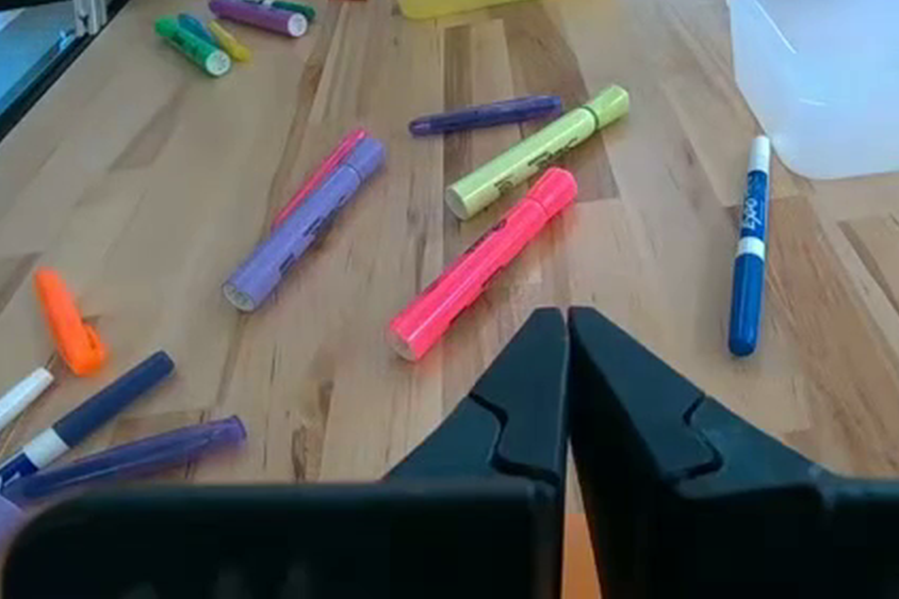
Shove the pink marker at (418, 325) toward the blue-ended marker at (744, 310): does it go right or left in this picture?
=> right
Placing cropped thumbnails of the blue-ended marker at (744, 310) and the purple marker at (252, 282) side by side in their original left-to-right order, which would be at the right end, the blue-ended marker at (744, 310) or the purple marker at (252, 282)?
=> the blue-ended marker
If the gripper moved right, as seen from its wrist camera, would that carry it toward the pink marker at (418, 325)?
=> no
Would shifting the gripper slightly leftward, as seen by the camera, bring it nearer to the purple marker at (252, 282)?
=> yes
